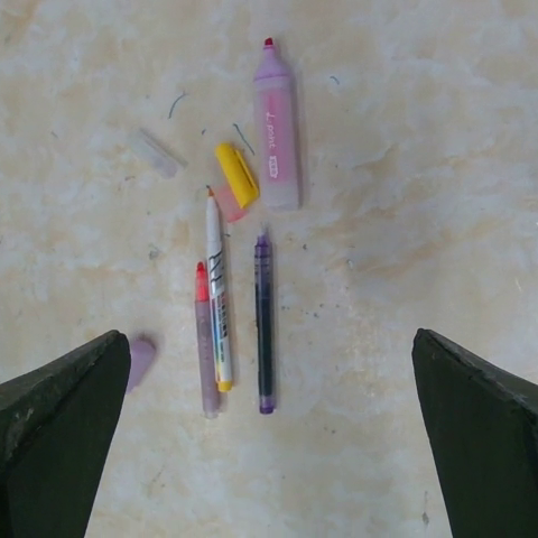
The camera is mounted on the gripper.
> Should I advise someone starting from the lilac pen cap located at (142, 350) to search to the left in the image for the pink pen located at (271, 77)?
No
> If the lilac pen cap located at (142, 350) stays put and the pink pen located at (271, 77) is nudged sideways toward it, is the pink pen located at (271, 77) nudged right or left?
Left
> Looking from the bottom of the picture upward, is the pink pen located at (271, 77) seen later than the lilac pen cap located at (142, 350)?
Yes
